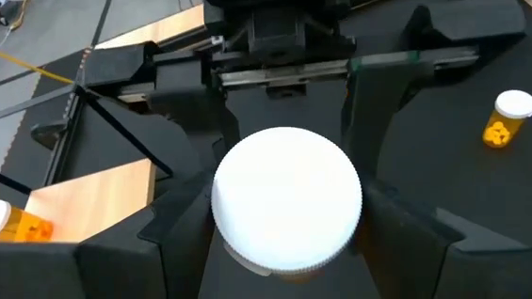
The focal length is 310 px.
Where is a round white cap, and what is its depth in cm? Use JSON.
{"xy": [288, 195], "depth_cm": 8.9}
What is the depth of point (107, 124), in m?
0.525
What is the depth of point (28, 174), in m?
0.533
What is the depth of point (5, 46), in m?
3.204
